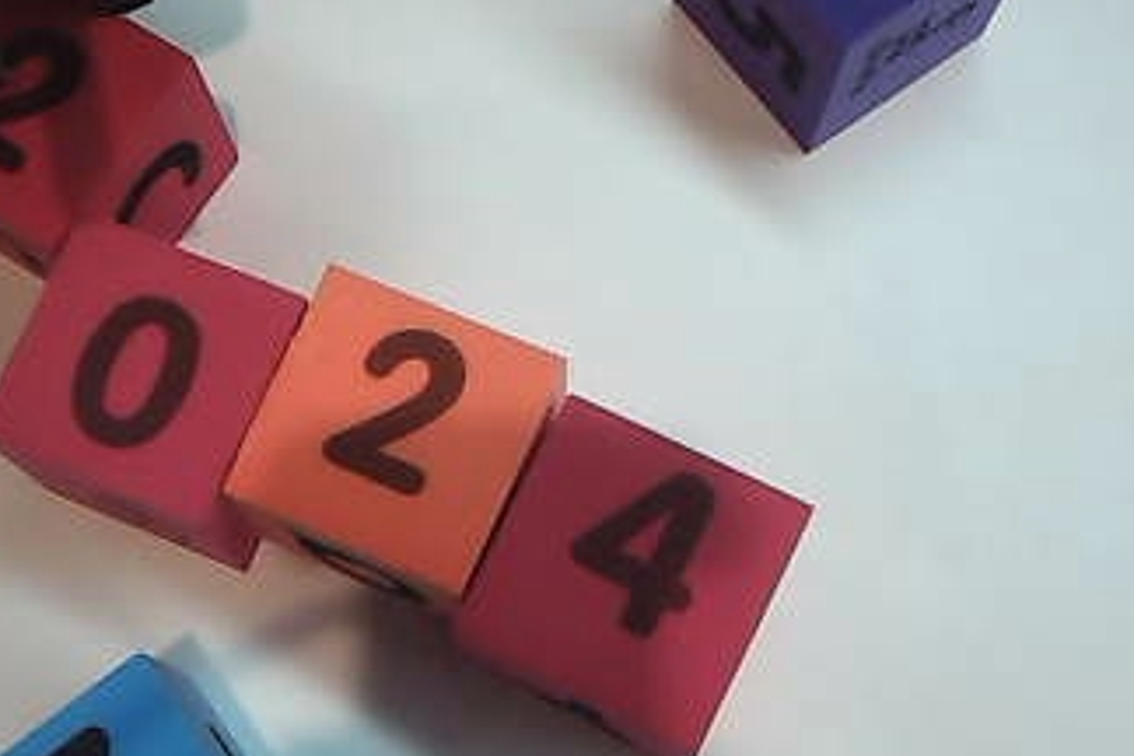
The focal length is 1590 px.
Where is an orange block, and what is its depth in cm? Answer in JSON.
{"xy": [400, 418], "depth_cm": 30.2}
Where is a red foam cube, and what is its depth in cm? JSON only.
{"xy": [635, 565], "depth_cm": 29.1}
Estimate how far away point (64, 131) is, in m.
0.321
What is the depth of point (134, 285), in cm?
31.4
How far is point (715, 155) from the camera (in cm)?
36.5
